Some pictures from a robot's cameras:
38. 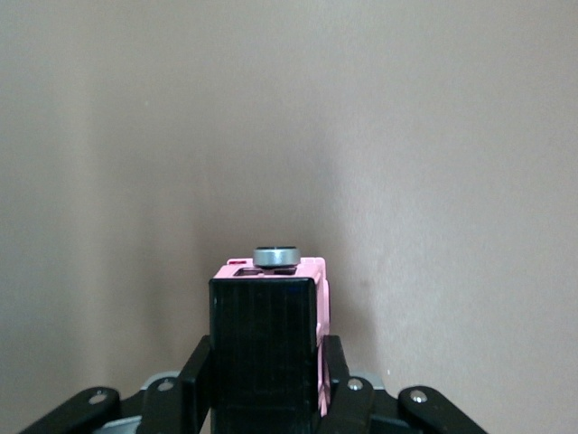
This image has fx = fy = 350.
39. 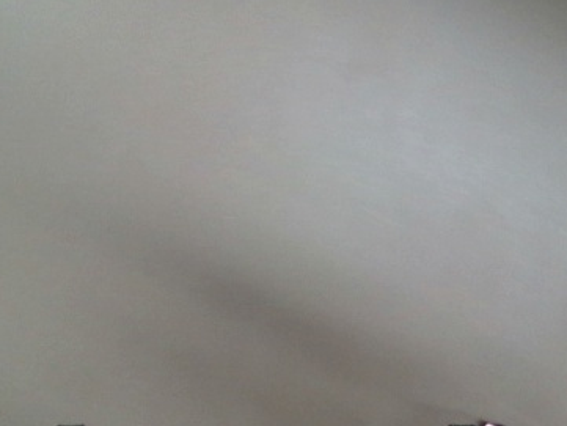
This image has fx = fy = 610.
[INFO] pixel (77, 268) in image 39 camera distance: 0.530m.
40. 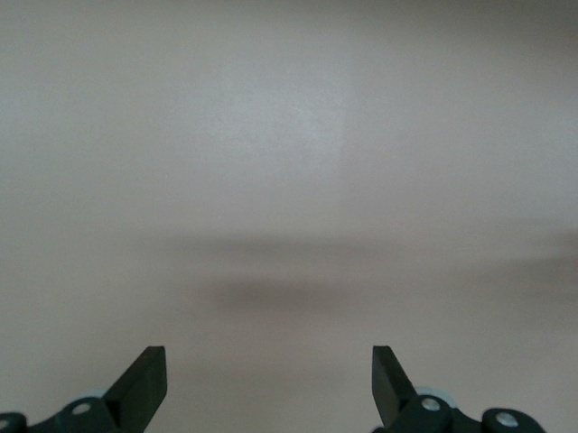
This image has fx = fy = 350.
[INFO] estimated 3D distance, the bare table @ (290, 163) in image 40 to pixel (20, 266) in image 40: 0.466m.
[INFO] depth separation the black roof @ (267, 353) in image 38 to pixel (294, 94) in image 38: 0.058m.
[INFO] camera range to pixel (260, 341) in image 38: 0.130m.
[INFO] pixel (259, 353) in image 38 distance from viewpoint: 0.130m.
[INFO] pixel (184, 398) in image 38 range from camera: 0.114m.
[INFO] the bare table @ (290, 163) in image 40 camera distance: 0.547m.
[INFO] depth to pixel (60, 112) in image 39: 0.528m.
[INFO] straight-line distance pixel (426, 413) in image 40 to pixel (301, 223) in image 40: 0.466m.
